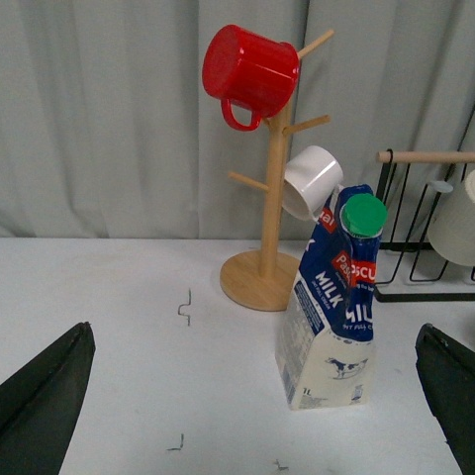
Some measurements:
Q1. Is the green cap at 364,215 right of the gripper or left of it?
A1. Right

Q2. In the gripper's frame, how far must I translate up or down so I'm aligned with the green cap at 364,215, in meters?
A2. 0.053m down

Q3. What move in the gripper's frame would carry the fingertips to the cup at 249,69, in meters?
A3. 0.026m right; 0.028m up; 0.307m forward

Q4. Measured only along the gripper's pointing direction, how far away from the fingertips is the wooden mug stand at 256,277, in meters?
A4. 0.360m

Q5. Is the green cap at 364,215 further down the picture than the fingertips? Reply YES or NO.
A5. NO

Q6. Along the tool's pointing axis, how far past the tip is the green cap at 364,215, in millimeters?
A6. 175mm

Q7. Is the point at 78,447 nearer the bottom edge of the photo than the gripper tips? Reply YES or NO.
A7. YES

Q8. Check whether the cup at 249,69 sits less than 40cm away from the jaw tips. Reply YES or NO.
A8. YES

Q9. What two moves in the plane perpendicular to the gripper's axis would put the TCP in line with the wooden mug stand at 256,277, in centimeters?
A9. 5.2cm right; 23.5cm down

